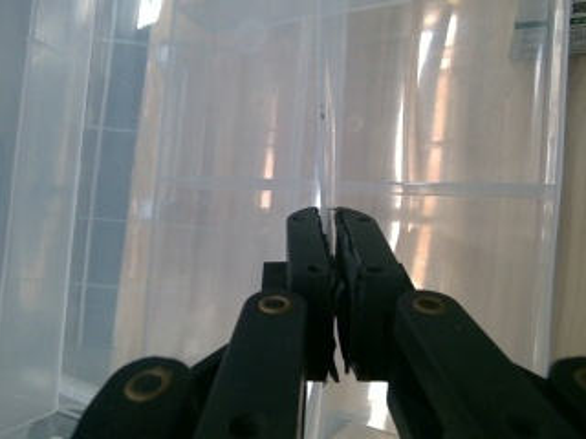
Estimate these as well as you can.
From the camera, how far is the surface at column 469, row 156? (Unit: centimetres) 26.9 cm
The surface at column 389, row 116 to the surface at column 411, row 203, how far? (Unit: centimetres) 6.6 cm
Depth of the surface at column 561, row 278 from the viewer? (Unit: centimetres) 24.6 cm
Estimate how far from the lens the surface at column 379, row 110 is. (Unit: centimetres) 29.0 cm
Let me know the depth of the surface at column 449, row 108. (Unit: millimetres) 274 mm
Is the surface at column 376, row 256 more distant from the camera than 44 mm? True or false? True
